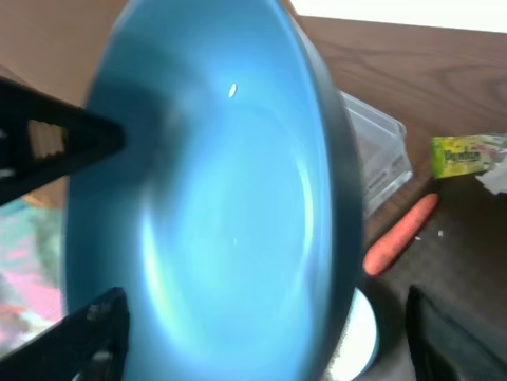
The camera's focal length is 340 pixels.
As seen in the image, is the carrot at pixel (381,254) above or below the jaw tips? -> above
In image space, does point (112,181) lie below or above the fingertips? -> above
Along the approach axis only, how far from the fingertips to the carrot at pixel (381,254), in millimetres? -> 285
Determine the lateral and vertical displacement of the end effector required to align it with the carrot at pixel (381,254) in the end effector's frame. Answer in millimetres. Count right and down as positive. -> +139, +181
